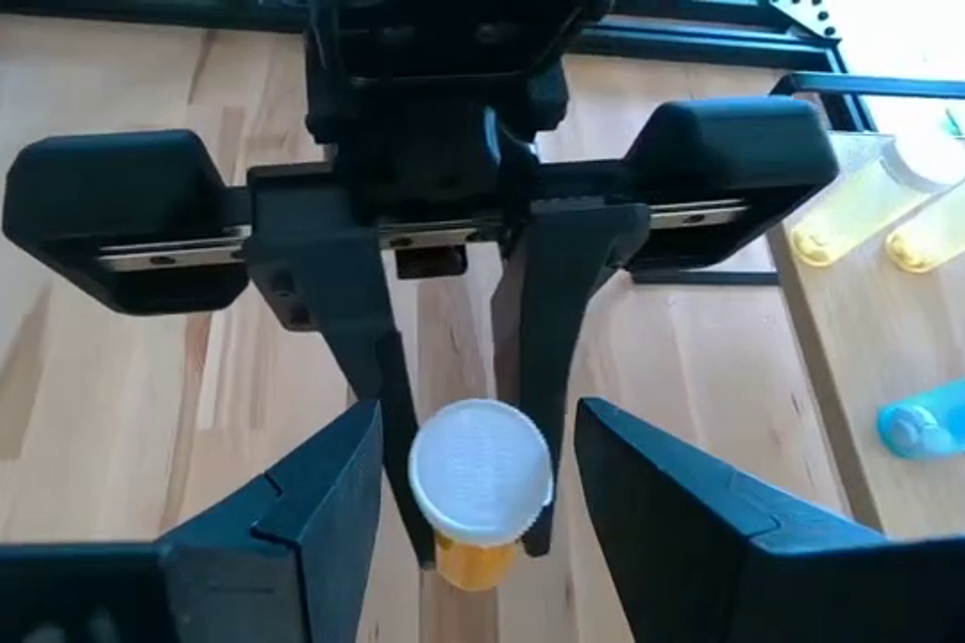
(1) After exchanging the positions of the white cap at (479, 452) and the blue bottle at (935, 425), would the camera see the blue bottle at (935, 425) as the more distant of the two?
Solution: no
(2) Would the white cap at (479, 452) need a longer hook than the blue bottle at (935, 425) to pull it in to the camera?
Solution: no
(3) Which is horizontally closer to the left edge of the image, the white cap at (479, 452) or the blue bottle at (935, 425)?
Solution: the white cap
(4) If a sheet slid horizontally across the camera's lens and covered the blue bottle at (935, 425) before the white cap at (479, 452), which side did it come in from, left or right?
Solution: right
